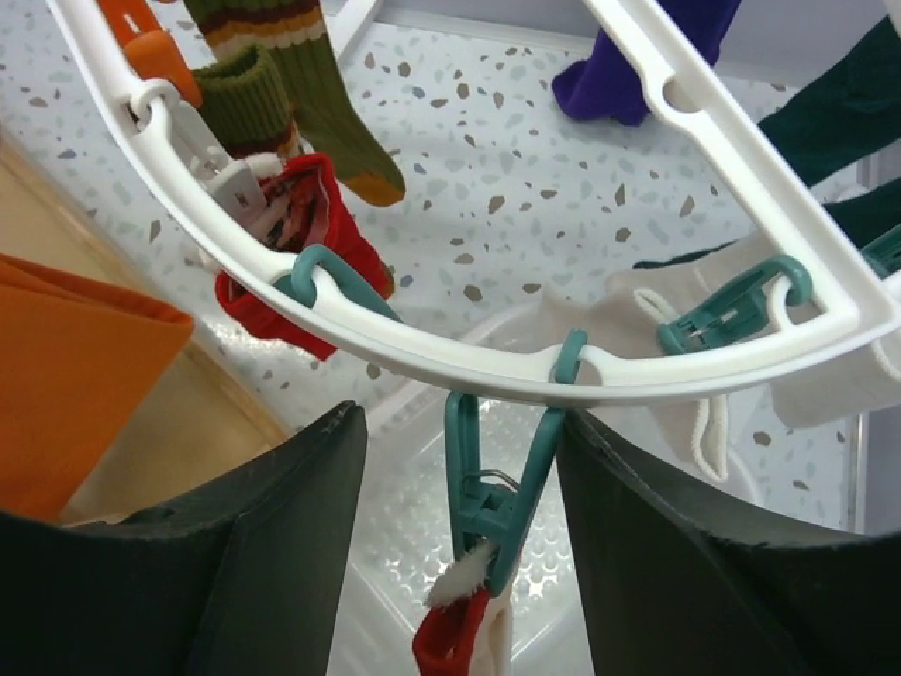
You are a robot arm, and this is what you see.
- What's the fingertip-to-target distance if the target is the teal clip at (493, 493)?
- 31 mm
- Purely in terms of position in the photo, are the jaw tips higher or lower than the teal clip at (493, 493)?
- higher
